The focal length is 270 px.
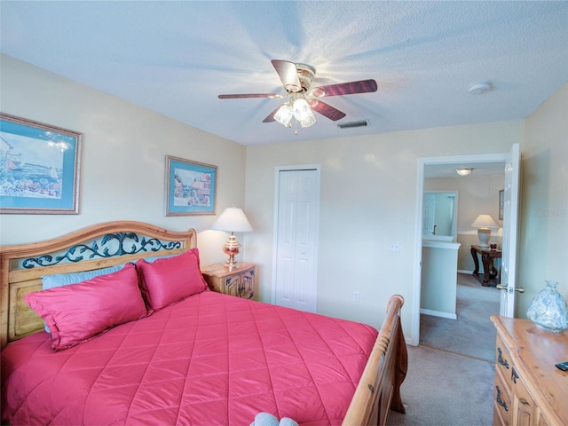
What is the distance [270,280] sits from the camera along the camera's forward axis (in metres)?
4.03

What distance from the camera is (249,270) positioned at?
3482 mm

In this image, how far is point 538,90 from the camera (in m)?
2.05

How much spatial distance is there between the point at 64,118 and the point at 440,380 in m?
3.87

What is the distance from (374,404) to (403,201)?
2.39 metres

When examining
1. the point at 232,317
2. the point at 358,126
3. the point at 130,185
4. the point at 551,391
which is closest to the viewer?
the point at 551,391

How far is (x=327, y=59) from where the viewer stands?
1.69 metres

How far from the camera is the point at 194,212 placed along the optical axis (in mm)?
3221

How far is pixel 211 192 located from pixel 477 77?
287cm

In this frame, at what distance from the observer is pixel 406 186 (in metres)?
3.15

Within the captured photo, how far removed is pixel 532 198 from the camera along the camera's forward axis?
239 centimetres

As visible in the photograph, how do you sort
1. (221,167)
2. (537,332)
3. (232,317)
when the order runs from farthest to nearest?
(221,167) → (232,317) → (537,332)

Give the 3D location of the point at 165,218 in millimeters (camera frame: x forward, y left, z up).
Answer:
(2873, 1266, -62)

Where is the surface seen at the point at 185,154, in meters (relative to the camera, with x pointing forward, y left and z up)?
(3.10, 1.14, 0.67)

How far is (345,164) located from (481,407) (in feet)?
8.79

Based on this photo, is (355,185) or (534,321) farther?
(355,185)

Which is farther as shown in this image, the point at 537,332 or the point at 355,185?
the point at 355,185

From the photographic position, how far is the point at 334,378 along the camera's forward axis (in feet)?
4.50

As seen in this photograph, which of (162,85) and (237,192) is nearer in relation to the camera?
(162,85)

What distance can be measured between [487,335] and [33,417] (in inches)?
171

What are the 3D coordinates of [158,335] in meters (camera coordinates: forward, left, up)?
(1.77, 0.83, -0.81)

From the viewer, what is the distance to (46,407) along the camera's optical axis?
129 centimetres

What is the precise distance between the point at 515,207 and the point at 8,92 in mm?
3697
